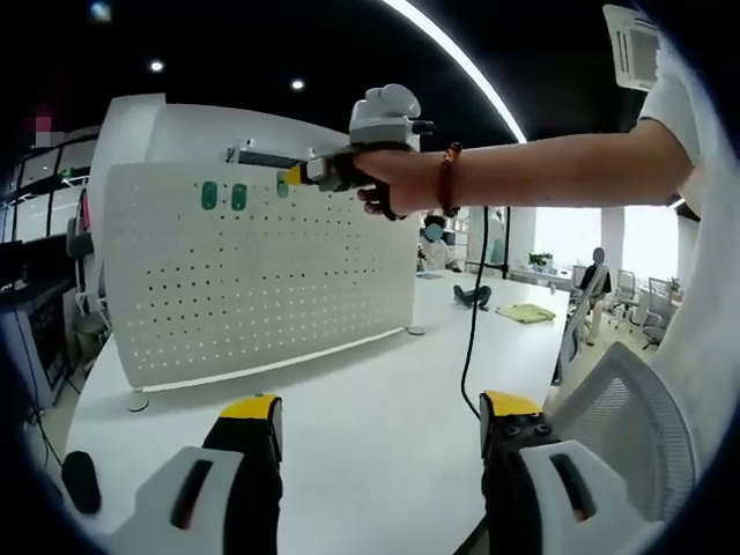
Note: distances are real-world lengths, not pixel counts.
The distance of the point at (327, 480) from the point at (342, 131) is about 372 centimetres.
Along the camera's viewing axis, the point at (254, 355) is 40 centimetres out.
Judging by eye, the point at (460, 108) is 262 centimetres from the camera.
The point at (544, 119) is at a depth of 228 centimetres.
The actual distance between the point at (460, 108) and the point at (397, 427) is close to 371 centimetres.
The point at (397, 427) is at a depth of 30 centimetres.
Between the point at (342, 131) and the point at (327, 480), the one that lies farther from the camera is the point at (342, 131).
